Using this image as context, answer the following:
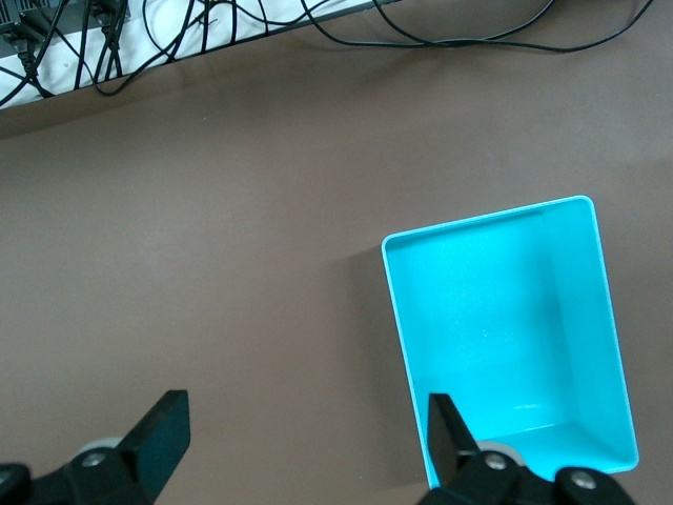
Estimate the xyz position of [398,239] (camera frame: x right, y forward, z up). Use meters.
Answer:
(0.074, 0.514, 0.019)

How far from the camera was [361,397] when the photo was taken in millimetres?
568

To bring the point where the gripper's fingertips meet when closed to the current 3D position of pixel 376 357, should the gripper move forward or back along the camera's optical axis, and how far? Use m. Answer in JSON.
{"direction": "forward", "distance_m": 0.402}

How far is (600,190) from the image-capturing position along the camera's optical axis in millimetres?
550

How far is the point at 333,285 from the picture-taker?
0.566m

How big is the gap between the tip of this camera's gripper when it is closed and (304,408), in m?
0.439

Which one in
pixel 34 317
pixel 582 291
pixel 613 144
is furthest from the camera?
pixel 34 317

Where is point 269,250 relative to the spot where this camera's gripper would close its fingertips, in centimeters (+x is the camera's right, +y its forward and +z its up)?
(-8.6, 40.5, 6.4)

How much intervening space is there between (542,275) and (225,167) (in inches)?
18.15

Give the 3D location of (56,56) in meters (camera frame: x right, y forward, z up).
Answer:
(-0.400, 0.570, 0.280)

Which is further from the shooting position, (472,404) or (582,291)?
(472,404)

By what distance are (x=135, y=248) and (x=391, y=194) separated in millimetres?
371

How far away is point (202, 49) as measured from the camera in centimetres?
56.3

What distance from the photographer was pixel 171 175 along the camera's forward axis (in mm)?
572

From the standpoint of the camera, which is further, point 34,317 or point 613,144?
point 34,317

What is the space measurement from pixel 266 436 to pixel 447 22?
62.8cm

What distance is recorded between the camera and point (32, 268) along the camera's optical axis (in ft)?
1.910

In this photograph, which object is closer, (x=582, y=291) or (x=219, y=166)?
(x=582, y=291)

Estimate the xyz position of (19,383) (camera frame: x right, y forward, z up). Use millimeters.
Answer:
(-465, 587, -188)

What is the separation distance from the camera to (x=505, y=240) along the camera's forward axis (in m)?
0.553

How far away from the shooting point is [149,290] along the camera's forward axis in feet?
1.893

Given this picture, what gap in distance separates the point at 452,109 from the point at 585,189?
211mm

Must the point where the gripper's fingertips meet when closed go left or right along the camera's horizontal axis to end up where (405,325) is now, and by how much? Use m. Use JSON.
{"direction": "right", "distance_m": 0.102}

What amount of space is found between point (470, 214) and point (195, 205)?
38.3 centimetres

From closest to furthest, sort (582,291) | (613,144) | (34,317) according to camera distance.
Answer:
(582,291) < (613,144) < (34,317)

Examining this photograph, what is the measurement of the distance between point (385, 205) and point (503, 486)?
48.3 centimetres

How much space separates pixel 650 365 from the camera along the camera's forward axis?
55.2 cm
